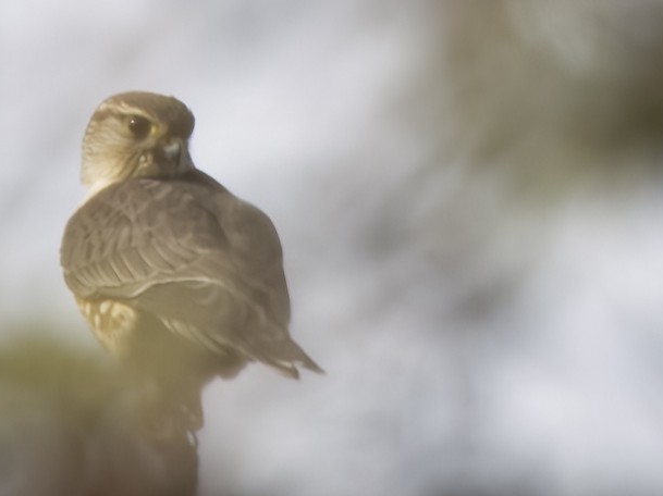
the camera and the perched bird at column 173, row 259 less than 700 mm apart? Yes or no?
No
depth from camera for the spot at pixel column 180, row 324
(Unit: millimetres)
1101 mm
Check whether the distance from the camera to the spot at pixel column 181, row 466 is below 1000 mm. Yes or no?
Yes
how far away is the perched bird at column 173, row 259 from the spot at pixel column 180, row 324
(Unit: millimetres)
104 mm
